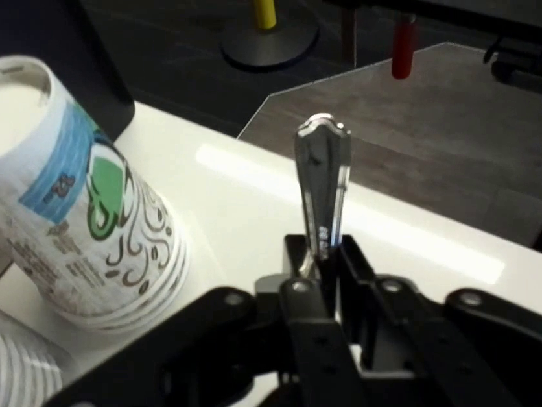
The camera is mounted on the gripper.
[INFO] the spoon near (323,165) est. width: 16 mm.
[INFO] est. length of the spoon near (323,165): 51 mm.
